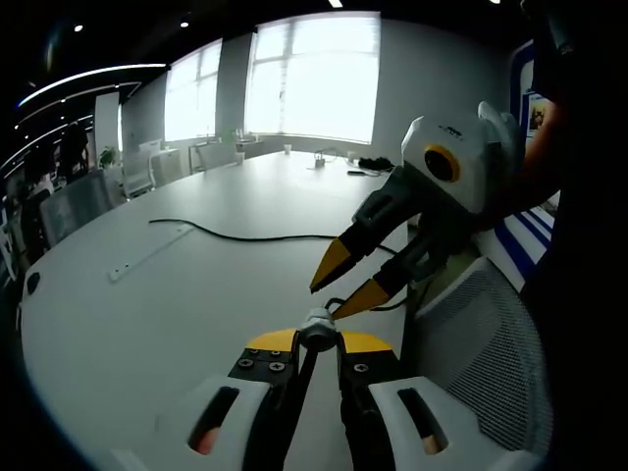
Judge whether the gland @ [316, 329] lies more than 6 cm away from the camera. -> yep
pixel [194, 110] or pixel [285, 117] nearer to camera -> pixel [285, 117]
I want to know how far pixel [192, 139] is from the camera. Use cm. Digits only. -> 314
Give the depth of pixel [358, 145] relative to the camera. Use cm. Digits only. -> 222
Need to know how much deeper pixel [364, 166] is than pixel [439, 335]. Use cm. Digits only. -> 127
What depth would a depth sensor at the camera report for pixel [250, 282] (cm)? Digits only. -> 38
